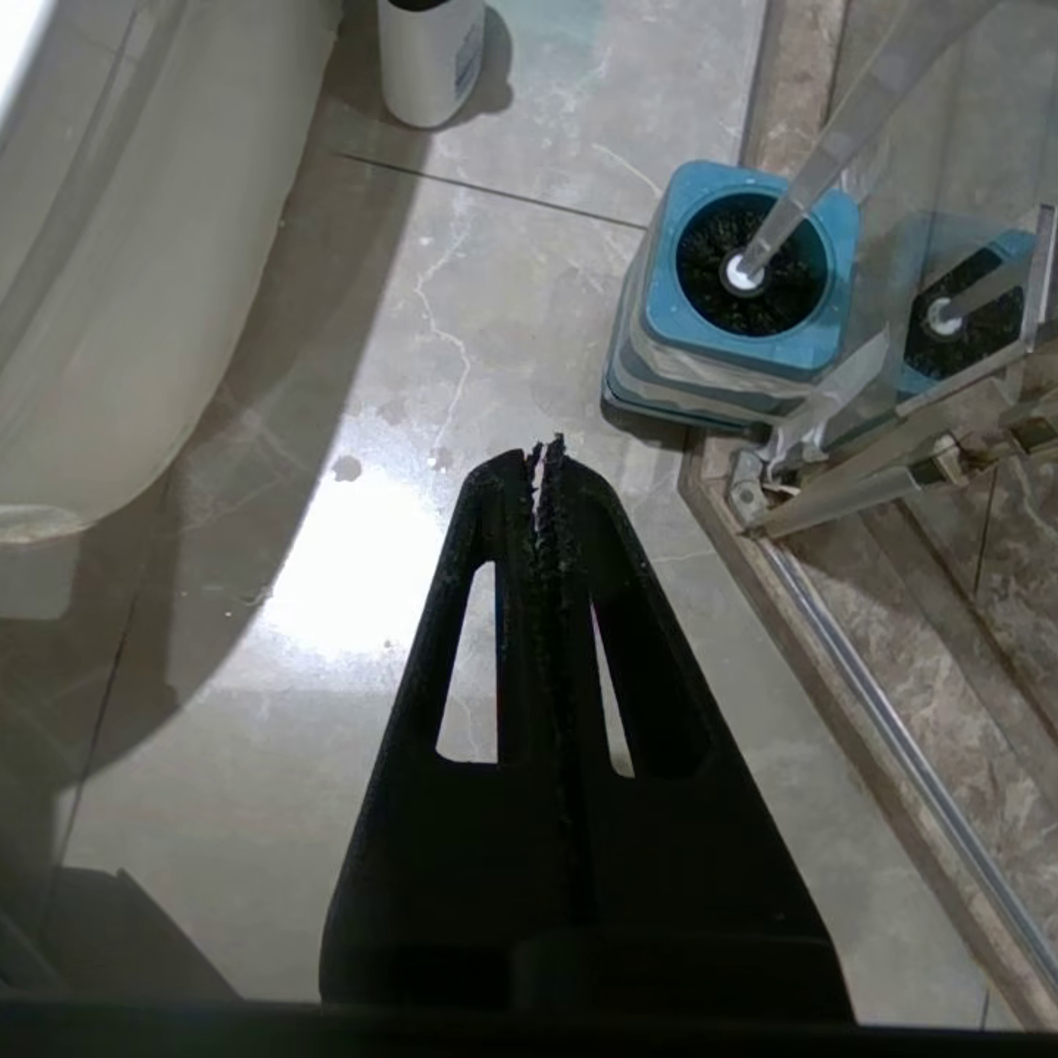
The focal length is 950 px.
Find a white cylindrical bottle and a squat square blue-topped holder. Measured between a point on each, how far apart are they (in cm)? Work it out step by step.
White cylindrical bottle: pixel (438, 60), depth ≈ 59.0 cm
Squat square blue-topped holder: pixel (791, 354), depth ≈ 47.1 cm
Offset in the image plane ≈ 26.7 cm
Depth offset = 59.0 - 47.1 = 11.9 cm
Total distance = sqrt(offset in the image plane^2 + depth offset^2) = sqrt(26.7^2 + 11.9^2) = 29.2 cm
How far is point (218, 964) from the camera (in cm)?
59.0
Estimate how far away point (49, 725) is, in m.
0.613
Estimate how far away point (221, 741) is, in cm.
61.1
